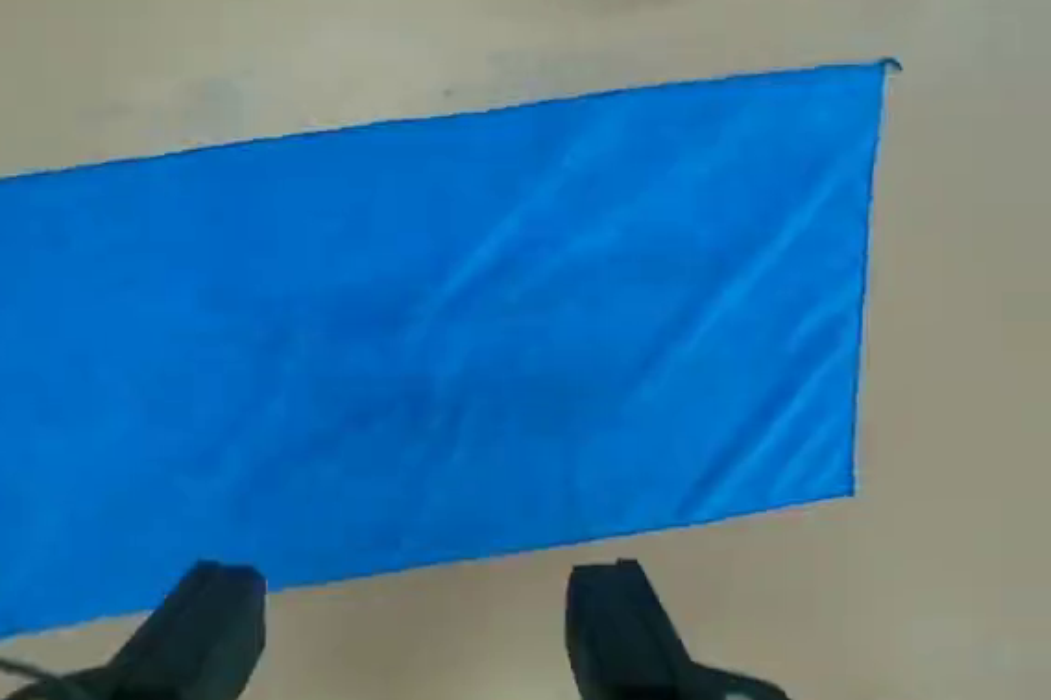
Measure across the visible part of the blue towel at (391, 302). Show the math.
Real size ~ 33.9 cm
Endpoints: (364, 128), (432, 562)
Size in pixels = sqrt((432 - 364)**2 + (562 - 128)**2) = 439 px
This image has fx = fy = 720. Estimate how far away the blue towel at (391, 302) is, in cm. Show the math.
Distance = focal length * real size / size in pixels = 720 * 33.9 / 439 = 55.6 cm
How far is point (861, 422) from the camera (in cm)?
57.8
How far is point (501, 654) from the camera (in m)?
0.61
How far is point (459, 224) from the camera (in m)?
0.51
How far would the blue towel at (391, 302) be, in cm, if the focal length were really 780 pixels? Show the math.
Distance = focal length * real size / size in pixels = 780 * 33.9 / 439 = 60.2 cm
